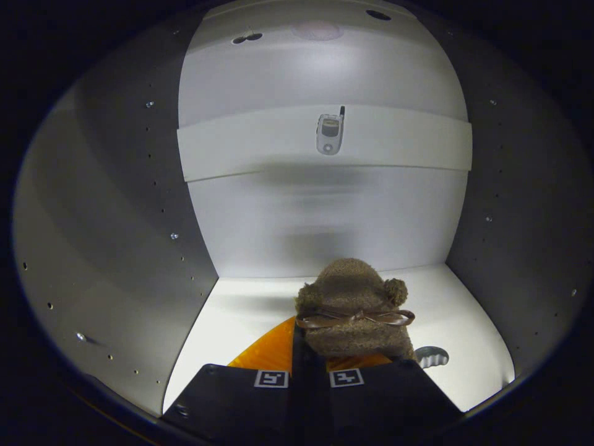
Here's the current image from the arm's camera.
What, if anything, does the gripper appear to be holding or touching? A brown plush object with a ribbon bow
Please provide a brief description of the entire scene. A wide-angle view shows the inside of an enclosure with dark grey side walls dotted with small holes, and a white floor and back. A brown plush object with a shiny brown ribbon bow sits at the orange fingers of a black gripper, with a small dark, ridged object to its right. A picture of a mobile phone appears on a pale band across the back.
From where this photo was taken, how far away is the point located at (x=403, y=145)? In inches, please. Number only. 7.0
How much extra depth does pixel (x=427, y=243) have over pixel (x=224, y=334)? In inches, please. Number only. 2.0
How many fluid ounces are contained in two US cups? 16 US fluid ounces
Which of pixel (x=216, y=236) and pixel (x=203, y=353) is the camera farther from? pixel (x=216, y=236)
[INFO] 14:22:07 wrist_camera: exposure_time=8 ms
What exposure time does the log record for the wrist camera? The log records an exposure time of 8 ms.
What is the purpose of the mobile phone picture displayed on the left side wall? The mobile phone picture is on the back of the enclosure rather than on the left side wall, and its purpose is not evident.
